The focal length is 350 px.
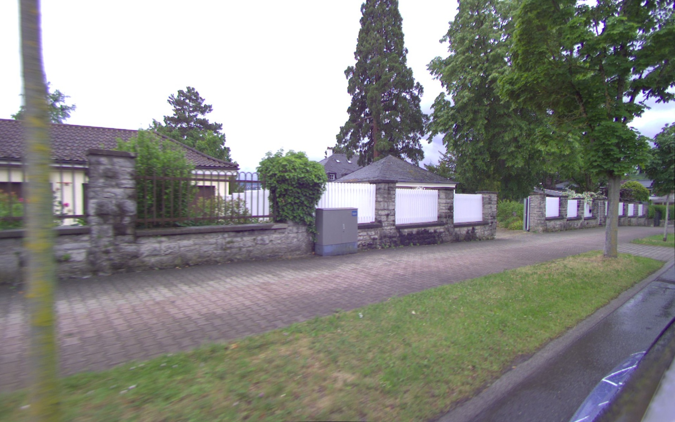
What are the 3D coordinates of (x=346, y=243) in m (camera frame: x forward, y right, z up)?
(8.59, 0.32, -0.86)

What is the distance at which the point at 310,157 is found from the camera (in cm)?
869

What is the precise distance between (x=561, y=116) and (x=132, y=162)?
1097 centimetres

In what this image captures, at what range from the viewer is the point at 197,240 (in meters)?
6.64

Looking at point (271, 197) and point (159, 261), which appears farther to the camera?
point (271, 197)

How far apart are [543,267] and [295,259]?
5.41 metres

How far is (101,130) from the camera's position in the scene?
52.6 ft

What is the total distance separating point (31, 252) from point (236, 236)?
318cm

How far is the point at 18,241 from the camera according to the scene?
16.4 ft

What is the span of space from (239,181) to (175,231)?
65.3 inches

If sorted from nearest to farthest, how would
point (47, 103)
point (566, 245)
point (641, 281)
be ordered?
point (47, 103) → point (641, 281) → point (566, 245)

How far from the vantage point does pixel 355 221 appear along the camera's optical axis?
8.73 m

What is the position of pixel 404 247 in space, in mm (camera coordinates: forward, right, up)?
(10239, 2087, -1127)

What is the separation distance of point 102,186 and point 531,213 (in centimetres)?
1893

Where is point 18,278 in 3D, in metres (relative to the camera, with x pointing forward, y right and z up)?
(5.01, -4.51, -0.98)

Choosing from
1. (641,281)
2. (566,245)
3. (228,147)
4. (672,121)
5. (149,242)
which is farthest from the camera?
(228,147)

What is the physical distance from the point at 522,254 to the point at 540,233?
29.2 feet

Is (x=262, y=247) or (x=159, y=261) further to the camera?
(x=262, y=247)

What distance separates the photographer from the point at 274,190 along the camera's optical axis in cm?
815

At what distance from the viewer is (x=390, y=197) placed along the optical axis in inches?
400

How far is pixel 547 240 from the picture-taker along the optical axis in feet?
46.9

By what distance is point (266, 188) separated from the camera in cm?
791

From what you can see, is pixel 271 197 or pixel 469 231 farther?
pixel 469 231
